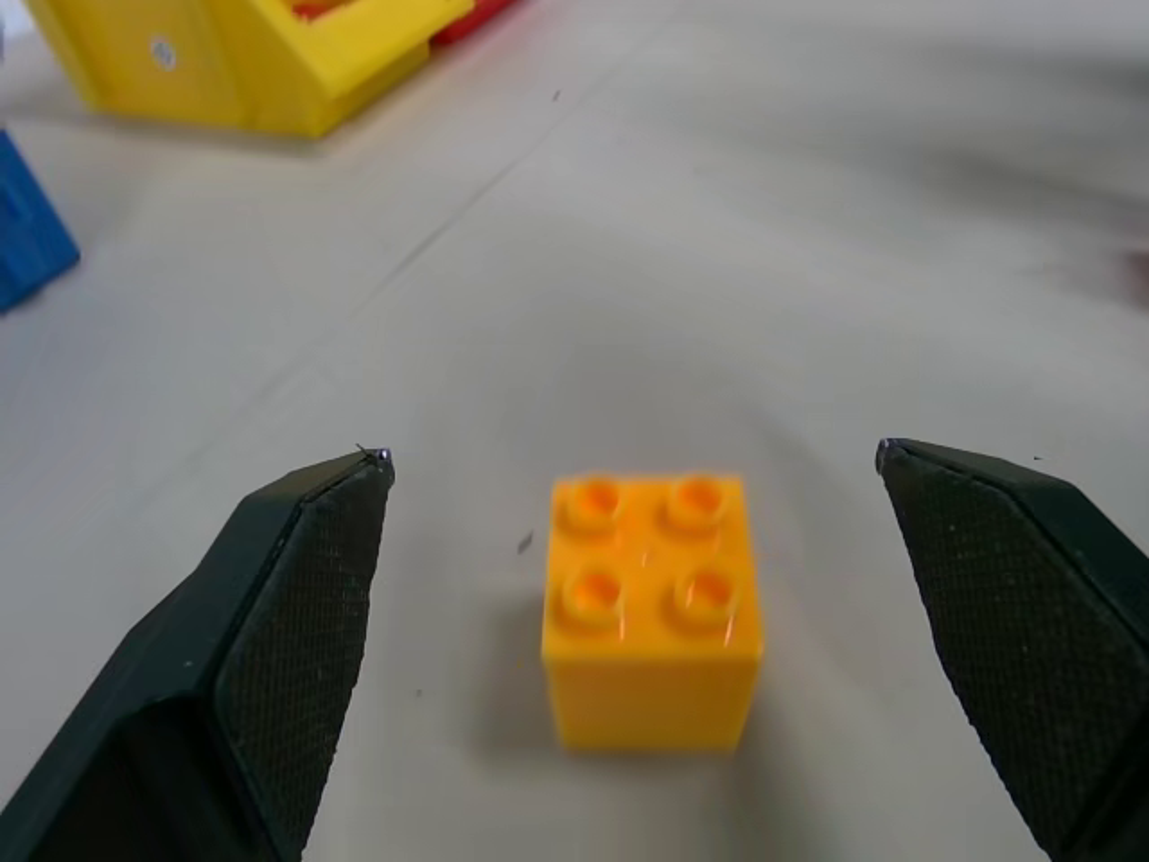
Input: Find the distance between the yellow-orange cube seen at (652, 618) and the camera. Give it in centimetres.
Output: 10.2
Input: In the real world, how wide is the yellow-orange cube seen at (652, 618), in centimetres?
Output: 3.1
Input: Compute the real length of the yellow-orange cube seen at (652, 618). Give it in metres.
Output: 0.046
